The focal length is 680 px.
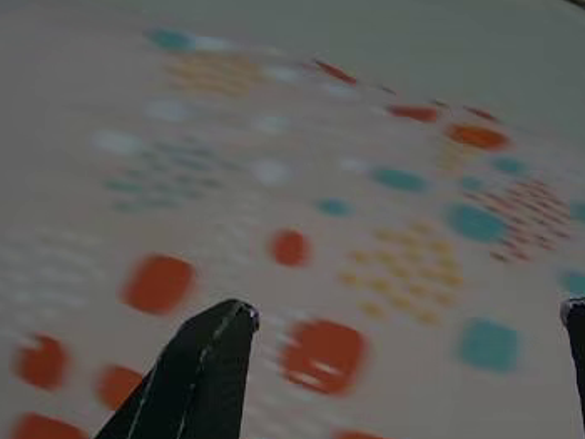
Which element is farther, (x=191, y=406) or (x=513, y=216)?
(x=513, y=216)

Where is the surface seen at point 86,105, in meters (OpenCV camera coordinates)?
(-0.117, -0.064, 0.408)

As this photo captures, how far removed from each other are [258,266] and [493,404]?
12.5 cm

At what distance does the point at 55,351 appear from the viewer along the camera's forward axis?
0.313 m

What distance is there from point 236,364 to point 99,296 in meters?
0.234

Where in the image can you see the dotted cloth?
(323, 251)

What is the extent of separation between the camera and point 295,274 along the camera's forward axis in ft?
1.063

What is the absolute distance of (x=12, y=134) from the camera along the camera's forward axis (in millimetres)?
394

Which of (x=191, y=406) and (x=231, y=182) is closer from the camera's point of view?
(x=191, y=406)

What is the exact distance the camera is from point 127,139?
1.270 feet

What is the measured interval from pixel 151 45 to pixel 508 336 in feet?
0.942

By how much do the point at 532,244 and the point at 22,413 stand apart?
25.1 centimetres

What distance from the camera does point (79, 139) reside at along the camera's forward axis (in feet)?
1.273

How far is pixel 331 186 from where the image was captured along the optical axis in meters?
0.363

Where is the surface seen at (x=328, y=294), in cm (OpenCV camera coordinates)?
(1.7, 3.5, 31.7)

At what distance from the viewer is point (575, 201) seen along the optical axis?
0.373 meters

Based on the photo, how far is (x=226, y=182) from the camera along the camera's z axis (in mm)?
363
